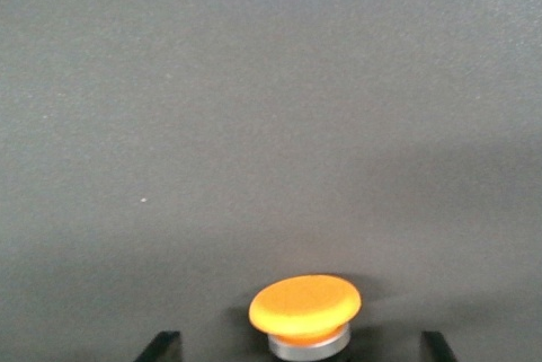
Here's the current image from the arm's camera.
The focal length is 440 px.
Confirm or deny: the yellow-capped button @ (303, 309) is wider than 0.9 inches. yes
